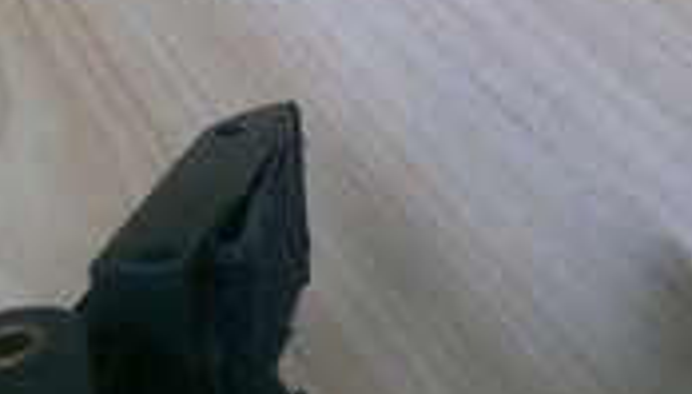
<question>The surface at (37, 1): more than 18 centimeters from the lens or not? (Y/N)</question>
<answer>N</answer>
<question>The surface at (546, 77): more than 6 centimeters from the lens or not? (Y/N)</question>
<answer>Y</answer>
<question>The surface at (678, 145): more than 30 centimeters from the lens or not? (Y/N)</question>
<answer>N</answer>
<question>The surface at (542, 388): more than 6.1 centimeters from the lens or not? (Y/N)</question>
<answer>Y</answer>
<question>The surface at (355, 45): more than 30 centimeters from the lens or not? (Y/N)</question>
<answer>N</answer>
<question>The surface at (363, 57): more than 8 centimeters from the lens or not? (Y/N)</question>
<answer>Y</answer>
